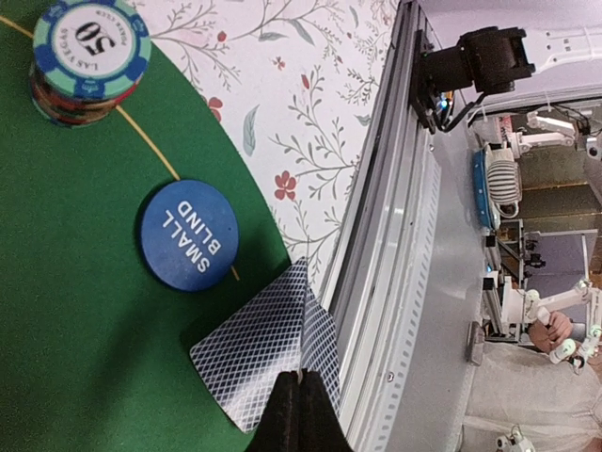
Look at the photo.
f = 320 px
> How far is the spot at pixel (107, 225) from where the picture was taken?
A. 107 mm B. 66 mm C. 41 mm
A
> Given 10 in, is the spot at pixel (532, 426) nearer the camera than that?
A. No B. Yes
A
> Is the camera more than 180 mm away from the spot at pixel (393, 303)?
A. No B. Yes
B
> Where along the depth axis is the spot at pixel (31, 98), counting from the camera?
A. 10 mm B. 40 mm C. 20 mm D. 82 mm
D
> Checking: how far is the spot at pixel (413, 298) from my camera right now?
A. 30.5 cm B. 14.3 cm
A
